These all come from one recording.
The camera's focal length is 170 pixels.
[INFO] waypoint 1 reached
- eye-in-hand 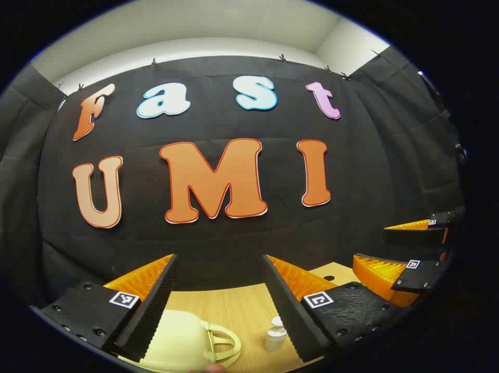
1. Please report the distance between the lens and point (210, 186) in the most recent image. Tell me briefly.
Estimated at 22.9 inches.
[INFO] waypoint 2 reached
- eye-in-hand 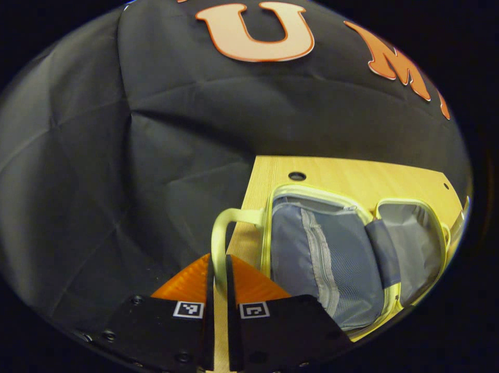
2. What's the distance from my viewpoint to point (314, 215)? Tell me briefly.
Approximately 11.3 inches.
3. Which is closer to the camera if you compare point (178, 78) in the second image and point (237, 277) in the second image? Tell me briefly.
Point (237, 277) in the second image, by the look of it.
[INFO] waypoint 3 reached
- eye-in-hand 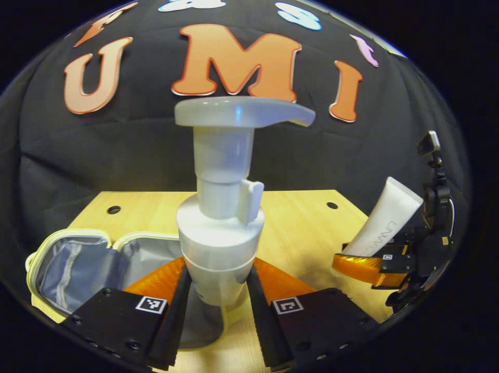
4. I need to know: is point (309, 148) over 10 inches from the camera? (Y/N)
Y
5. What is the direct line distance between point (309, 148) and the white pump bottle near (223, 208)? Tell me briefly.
Straight line: 22.9 inches.
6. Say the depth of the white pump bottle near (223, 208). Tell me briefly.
It's 3.2 inches away.
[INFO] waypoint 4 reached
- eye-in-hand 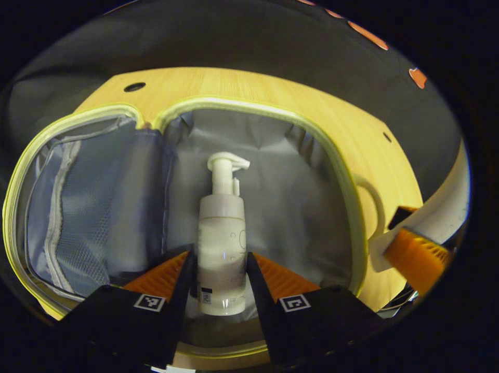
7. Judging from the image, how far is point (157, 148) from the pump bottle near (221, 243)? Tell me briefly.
My estimate is 4.3 inches.
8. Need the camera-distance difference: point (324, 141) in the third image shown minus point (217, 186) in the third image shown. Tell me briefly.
It's 19.4 inches deeper.
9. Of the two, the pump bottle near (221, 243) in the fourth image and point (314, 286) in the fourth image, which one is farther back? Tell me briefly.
The pump bottle near (221, 243) in the fourth image is farther.
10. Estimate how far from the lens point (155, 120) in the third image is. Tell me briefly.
Roughly 15.9 inches.
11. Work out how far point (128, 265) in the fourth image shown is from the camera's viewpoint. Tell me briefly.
Roughly 3.1 inches.
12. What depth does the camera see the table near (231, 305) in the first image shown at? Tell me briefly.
Maybe 19.4 inches.
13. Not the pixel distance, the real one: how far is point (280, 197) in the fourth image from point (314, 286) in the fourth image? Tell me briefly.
Around 4.8 inches.
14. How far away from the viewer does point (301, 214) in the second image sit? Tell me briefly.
Close to 11.2 inches.
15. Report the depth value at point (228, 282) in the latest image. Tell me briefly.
I'd estimate 4.2 inches.
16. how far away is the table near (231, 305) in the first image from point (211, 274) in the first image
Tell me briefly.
That's roughly 7.0 inches.
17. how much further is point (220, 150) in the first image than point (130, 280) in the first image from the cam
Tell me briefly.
About 20.9 inches.
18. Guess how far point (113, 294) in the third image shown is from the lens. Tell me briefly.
It's roughly 1.9 inches from the lens.
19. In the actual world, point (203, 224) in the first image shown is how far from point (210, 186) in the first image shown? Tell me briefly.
approx 6.5 inches
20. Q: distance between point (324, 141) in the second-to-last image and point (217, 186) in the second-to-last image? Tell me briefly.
Somewhere around 24.1 inches.
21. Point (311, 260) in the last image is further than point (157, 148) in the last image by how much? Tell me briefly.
1.1 inches more distance.
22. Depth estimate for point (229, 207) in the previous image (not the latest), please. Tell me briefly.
About 3.2 inches from the camera.
